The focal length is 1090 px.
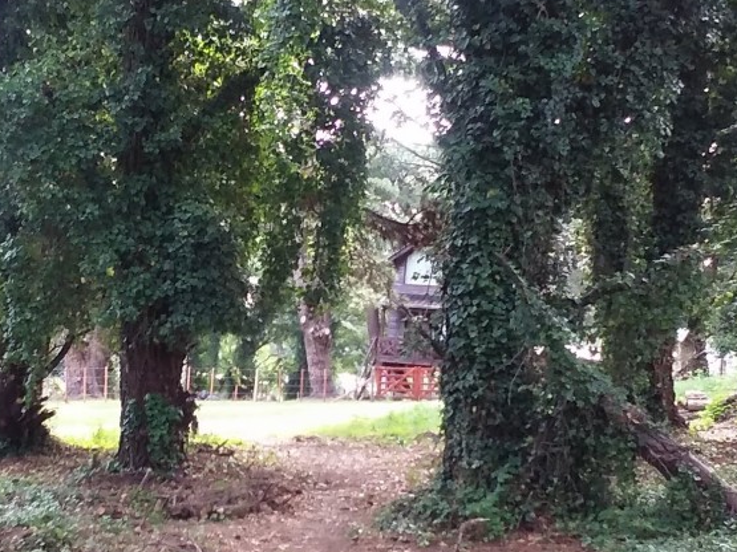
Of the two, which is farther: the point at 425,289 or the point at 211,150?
the point at 425,289

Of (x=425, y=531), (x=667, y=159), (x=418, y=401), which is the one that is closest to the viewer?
(x=425, y=531)

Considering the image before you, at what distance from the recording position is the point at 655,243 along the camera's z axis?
14.0 meters

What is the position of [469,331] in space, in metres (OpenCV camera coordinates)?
(1.06, 0.59, 11.58)

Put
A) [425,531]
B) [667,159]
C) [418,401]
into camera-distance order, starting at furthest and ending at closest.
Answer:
[418,401] > [667,159] > [425,531]

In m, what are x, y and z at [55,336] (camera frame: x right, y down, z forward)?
(-4.50, 0.87, 15.47)

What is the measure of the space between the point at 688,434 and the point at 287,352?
1073 inches

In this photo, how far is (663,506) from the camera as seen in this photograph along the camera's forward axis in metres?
11.4

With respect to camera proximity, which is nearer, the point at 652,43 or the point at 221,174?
the point at 652,43

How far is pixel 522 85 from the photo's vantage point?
1169 centimetres

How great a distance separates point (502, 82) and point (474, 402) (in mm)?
3339

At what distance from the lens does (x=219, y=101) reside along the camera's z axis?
14.7m

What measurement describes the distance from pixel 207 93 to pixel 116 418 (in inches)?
524

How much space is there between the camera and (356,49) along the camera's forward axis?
532 inches

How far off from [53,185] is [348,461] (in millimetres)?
6929

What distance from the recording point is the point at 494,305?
11.5 metres

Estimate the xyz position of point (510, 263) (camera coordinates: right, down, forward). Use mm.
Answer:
(1472, -117, 11543)

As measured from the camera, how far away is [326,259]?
15.1 metres

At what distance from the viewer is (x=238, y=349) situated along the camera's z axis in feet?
51.7

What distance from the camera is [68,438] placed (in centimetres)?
2039

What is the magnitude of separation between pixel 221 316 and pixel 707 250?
6.02 meters

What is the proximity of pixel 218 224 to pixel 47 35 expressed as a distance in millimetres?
3316
